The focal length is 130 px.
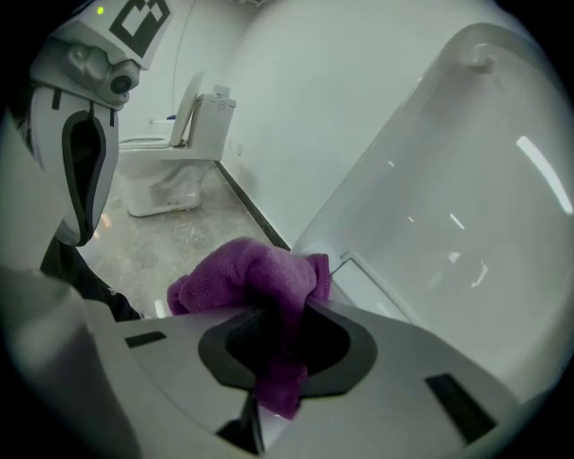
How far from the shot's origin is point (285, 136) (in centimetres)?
66.9

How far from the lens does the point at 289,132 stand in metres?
0.646

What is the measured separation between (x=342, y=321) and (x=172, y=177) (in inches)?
40.93

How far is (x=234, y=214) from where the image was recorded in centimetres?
97.1

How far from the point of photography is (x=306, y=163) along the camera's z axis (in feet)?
1.994

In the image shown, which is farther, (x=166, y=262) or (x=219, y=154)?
(x=219, y=154)

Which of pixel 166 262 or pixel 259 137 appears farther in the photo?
pixel 259 137

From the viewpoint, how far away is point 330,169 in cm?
52.6

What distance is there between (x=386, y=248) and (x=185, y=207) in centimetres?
106.3

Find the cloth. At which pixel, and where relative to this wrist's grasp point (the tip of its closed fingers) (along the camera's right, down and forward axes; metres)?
(261,282), offset (-0.014, -0.014, -0.014)

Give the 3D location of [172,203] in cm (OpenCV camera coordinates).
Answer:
(-77.4, -16.3, 72.7)

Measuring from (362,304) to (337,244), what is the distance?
71 mm

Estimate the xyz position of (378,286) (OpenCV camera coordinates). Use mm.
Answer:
(101, 66, 132)

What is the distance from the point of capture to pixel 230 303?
0.089 meters

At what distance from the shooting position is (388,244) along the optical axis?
0.128m

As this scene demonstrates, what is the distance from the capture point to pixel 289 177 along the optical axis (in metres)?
0.698

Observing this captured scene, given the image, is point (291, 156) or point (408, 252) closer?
point (408, 252)

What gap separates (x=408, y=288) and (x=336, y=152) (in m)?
0.534
